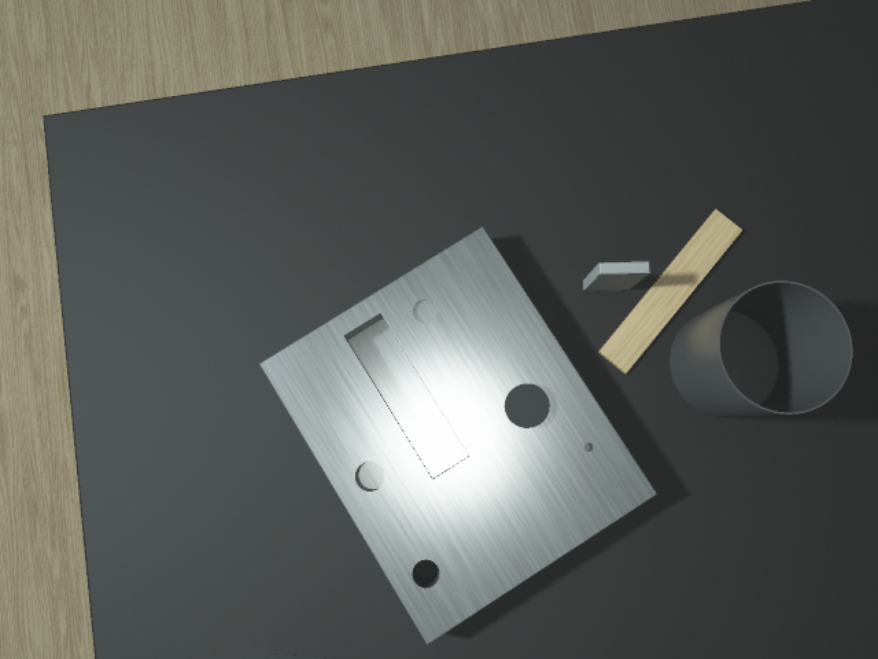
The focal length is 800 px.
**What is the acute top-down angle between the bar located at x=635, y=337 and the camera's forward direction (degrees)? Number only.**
40

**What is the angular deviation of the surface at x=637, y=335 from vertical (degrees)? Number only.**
90

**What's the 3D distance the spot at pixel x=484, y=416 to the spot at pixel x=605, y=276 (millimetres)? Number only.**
111

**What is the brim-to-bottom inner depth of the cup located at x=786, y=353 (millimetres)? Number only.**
90

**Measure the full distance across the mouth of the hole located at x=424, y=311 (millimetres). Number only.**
15

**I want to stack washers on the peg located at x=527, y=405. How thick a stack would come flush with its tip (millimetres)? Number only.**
7

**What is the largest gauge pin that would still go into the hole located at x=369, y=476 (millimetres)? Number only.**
18

